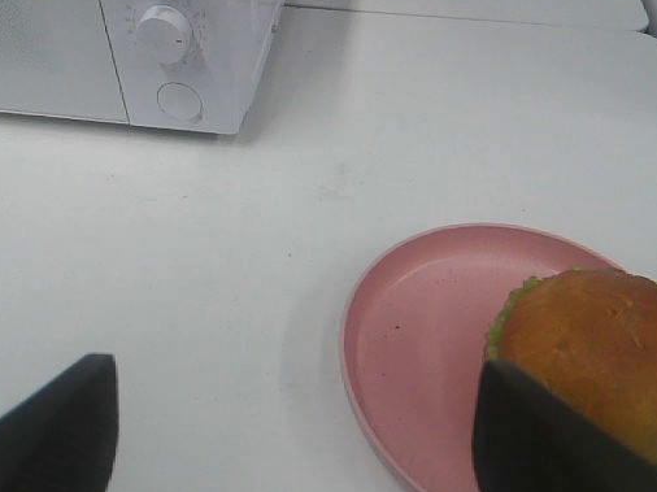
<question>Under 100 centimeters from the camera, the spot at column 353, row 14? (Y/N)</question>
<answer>Y</answer>
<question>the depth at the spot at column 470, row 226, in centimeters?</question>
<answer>44.2 centimeters</answer>
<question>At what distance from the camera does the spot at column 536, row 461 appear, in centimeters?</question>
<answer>9.9 centimeters</answer>
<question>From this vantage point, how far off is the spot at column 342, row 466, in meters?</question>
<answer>0.352 meters</answer>
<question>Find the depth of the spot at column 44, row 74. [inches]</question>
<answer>19.7 inches</answer>
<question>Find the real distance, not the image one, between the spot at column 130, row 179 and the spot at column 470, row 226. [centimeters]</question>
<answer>26.0 centimeters</answer>
